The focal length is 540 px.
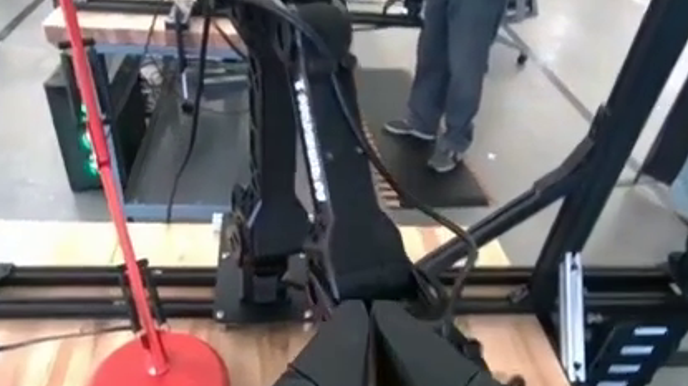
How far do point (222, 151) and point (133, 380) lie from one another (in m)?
1.819

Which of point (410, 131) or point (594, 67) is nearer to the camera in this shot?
point (410, 131)

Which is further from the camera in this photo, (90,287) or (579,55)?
(579,55)

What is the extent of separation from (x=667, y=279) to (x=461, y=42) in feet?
4.391

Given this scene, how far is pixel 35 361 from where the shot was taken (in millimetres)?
581

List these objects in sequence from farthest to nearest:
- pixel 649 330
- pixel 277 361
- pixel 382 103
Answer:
pixel 382 103, pixel 649 330, pixel 277 361

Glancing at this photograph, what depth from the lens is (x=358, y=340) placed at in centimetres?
8.4

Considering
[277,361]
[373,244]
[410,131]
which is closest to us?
[373,244]

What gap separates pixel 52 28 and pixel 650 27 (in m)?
1.474

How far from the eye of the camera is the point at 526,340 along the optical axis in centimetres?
68.7

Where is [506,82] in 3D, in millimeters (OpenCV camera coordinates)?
(946, -643, 3229)

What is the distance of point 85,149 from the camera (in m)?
1.921

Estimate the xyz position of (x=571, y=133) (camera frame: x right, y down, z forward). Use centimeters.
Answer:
(114.7, -29.7, 278.3)

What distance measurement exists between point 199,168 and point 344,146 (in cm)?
188.1

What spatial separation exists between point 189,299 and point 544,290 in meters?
0.457

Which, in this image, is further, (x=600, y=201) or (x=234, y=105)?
(x=234, y=105)

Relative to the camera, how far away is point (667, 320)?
2.492 feet

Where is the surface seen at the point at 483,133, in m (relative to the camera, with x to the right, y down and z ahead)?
(0.685, -0.290, 2.710)

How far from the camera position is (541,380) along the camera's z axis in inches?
25.17

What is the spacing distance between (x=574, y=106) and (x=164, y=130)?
7.133 ft

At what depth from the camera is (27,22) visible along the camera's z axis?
3.484 m

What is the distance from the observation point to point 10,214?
1.977 m

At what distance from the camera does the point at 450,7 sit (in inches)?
75.15
